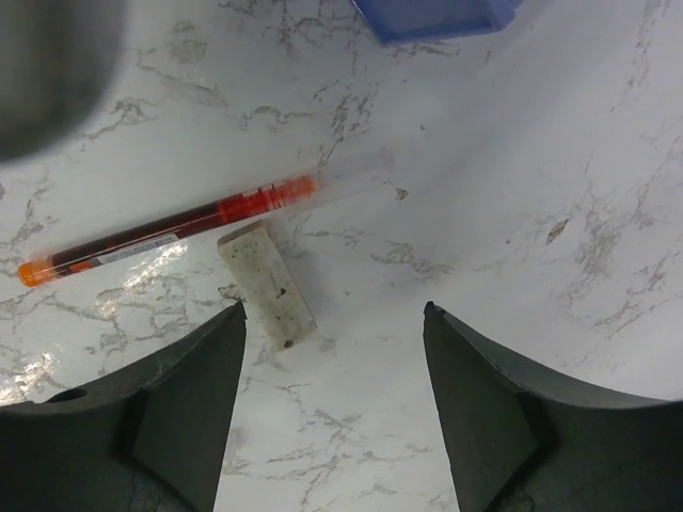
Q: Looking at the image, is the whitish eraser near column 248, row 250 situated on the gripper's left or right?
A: left
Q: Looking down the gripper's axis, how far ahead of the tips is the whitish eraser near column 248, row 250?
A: 2.5 cm
